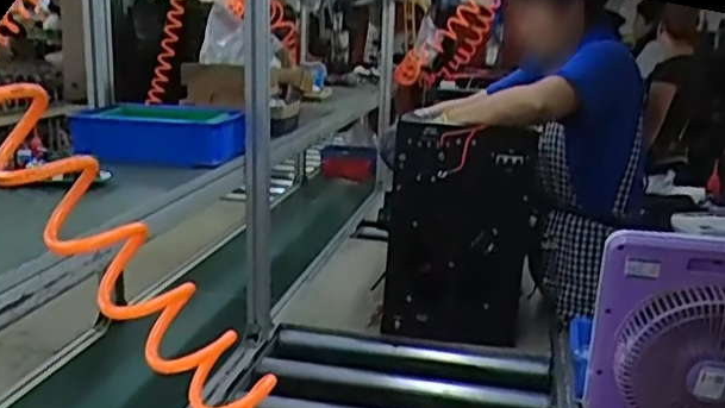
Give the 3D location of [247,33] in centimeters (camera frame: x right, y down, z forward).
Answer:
(-21.6, -31.9, 141.0)

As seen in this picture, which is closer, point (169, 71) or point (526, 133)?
point (526, 133)

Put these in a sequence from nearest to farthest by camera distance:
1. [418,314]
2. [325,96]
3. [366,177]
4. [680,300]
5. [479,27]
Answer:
1. [680,300]
2. [418,314]
3. [325,96]
4. [479,27]
5. [366,177]

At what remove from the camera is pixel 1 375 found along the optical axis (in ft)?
4.35

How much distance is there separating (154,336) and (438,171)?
86.7 cm

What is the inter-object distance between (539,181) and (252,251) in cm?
57.2

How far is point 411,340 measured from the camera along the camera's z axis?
4.905 ft

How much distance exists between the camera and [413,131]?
1374 millimetres

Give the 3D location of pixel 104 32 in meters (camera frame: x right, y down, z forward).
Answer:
(-0.480, -0.318, 1.399)

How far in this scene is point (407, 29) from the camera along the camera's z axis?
2.26 meters

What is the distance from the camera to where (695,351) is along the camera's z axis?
1.07 metres

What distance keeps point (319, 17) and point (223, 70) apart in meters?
1.26

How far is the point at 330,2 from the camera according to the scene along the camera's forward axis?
2510 millimetres

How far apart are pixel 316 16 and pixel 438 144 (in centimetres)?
150.8

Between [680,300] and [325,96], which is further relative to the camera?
[325,96]

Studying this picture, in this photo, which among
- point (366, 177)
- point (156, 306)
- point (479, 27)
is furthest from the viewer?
point (366, 177)

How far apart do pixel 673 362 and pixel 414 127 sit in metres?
0.58

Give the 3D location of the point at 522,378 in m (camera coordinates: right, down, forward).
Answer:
(0.302, 0.331, 1.428)

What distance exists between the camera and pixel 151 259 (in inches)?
70.18

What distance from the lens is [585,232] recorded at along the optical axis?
1477 mm

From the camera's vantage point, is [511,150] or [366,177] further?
[366,177]

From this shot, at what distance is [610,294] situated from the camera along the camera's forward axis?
111.3cm

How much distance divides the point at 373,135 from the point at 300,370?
1.31 meters
